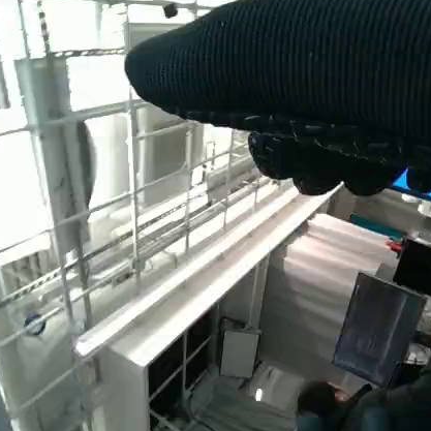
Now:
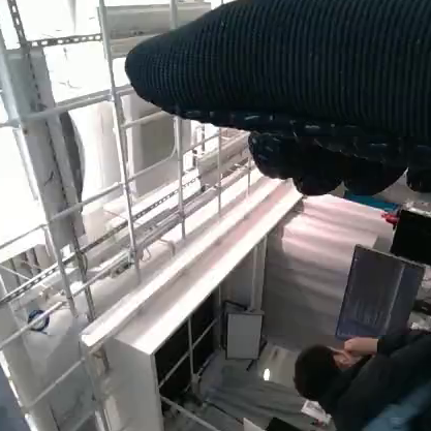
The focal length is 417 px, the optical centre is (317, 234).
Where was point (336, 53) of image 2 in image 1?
moved
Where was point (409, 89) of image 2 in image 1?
on the gripper
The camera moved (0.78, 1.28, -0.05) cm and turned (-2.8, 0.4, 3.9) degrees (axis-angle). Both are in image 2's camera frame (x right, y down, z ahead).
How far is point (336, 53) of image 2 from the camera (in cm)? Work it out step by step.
Same point in image 1: it moved, so can't triangulate
Depth ≈ 6.5 cm
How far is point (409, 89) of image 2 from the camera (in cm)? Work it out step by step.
Same point in image 1: it moves with the camera, so can't triangulate
Depth ≈ 6.3 cm
